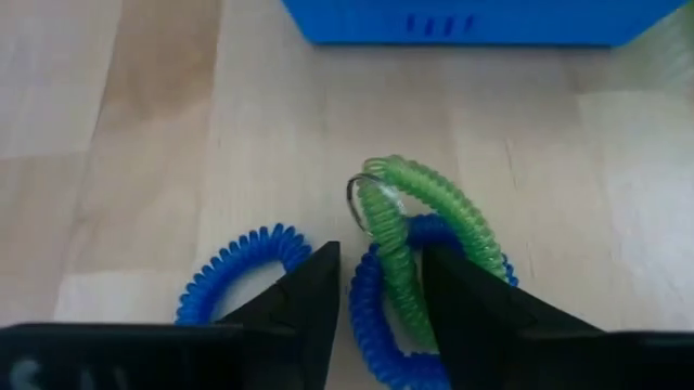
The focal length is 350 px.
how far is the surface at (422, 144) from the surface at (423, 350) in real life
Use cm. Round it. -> about 7 cm
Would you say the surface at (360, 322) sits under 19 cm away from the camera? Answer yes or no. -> yes
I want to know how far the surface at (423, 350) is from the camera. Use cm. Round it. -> about 10 cm
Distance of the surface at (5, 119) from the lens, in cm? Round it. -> about 15 cm
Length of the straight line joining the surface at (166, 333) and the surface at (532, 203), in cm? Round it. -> about 12 cm
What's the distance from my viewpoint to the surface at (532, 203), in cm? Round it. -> about 12 cm
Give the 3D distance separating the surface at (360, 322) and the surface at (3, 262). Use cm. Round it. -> about 13 cm
